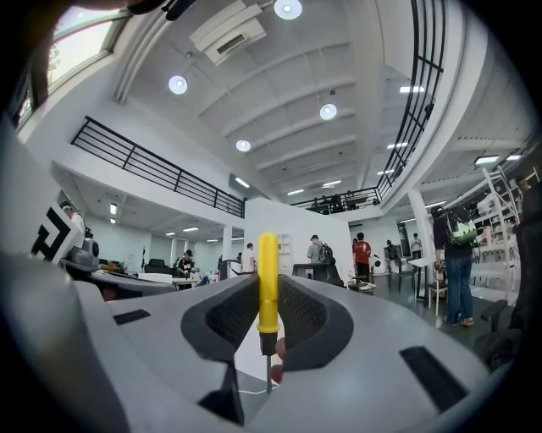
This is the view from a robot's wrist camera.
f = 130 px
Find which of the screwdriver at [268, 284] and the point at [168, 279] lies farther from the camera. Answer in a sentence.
The point at [168, 279] is farther.

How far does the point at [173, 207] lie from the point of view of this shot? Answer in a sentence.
Its depth is about 2.88 m.

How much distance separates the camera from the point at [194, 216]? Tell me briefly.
3.47 m or so.

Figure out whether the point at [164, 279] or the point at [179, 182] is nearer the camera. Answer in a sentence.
The point at [164, 279] is nearer the lens.

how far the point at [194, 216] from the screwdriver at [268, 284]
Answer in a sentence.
It comes to 4.08 m.

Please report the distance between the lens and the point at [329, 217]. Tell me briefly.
Estimated at 3.68 m.

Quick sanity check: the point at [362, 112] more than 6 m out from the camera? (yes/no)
no

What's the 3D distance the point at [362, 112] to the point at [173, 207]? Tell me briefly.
Around 6.45 m, point to point.

